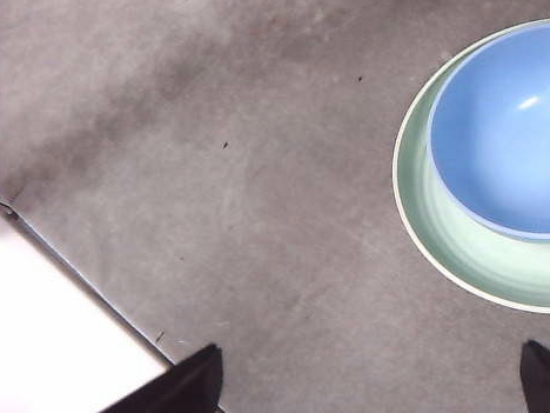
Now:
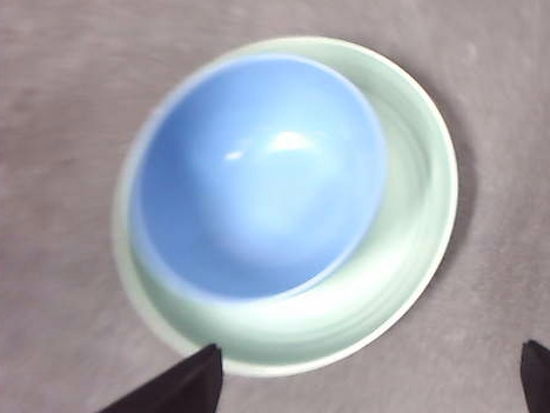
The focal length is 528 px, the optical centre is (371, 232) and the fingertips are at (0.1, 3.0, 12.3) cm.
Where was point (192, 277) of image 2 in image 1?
[452, 189]
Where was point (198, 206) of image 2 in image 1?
[469, 140]
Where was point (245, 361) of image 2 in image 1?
[465, 281]
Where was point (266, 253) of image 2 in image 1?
[515, 201]
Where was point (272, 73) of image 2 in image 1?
out of view
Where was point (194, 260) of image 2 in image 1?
[457, 181]
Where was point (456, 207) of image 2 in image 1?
out of view
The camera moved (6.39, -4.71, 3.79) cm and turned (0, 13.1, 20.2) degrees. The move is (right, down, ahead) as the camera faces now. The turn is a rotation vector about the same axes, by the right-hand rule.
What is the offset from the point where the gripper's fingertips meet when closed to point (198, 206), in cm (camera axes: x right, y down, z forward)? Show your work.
Match in image 1: (469, 140)
Lens distortion: small
Without the rotation = (469, 140) rotated by (0, -13.1, -20.2) degrees = (312, 134)
Disparity in x = 312 - 198 = 114 px
Pixels from centre = 312 - 371 = -59 px
Depth = (focal length * move right - pixels from centre * move ahead) / disparity = (528 * 6.39 - (-59) * 3.79) / 114 = (3373.92 - (-223.61)) / 114 = 3597.53 / 114 = 31.6 cm
Right of the camera = (x - centre x) * depth / focal length = (198 - 371) * 31.6 / 528 = -10.4 cm
Down from the camera = (y - centre y) * depth / focal length = (206 - 232) * 31.6 / 528 = -1.6 cm
From the fingertips = (right, down, depth) - fingertips = (-10.4, -1.6, 31.6) - (0.1, 3.0, 12.3) = (-10.5, -4.6, 19.3) cm
Between the fingers? no
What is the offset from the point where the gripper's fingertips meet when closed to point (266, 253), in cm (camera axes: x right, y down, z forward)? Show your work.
Match in image 1: (515, 201)
Lens distortion: small
Without the rotation = (515, 201) rotated by (0, -13.1, -20.2) degrees = (375, 176)
Disparity in x = 375 - 266 = 109 px
Pixels from centre = 375 - 371 = 4 px
Depth = (focal length * move right - pixels from centre * move ahead) / disparity = (528 * 6.39 - 4 * 3.79) / 109 = (3373.92 - 15.16) / 109 = 3358.76 / 109 = 30.8 cm
Right of the camera = (x - centre x) * depth / focal length = (266 - 371) * 30.8 / 528 = -6.1 cm
Down from the camera = (y - centre y) * depth / focal length = (253 - 232) * 30.8 / 528 = 1.2 cm
From the fingertips = (right, down, depth) - fingertips = (-6.1, 1.2, 30.8) - (0.1, 3.0, 12.3) = (-6.2, -1.8, 18.5) cm
Between the fingers? no
